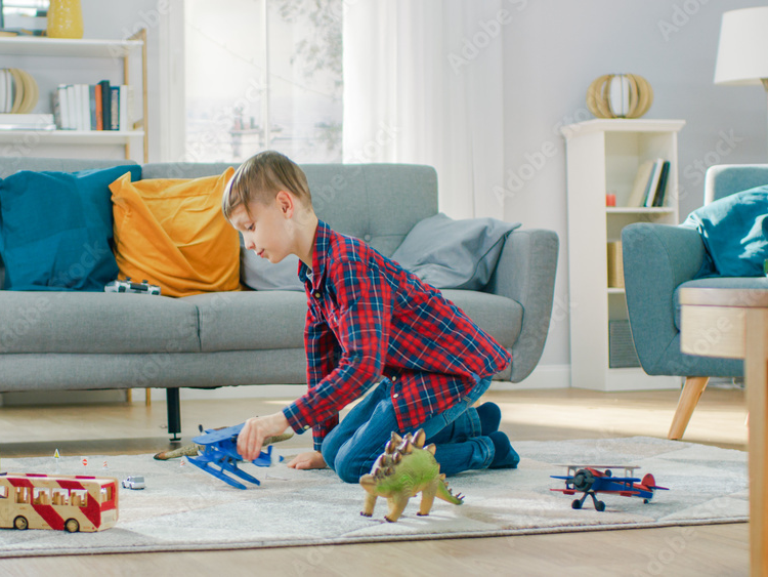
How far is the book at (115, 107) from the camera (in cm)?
377.3
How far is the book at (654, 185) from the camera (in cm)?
398.6
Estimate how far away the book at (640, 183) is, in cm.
404.7
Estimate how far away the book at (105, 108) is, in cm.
376.0
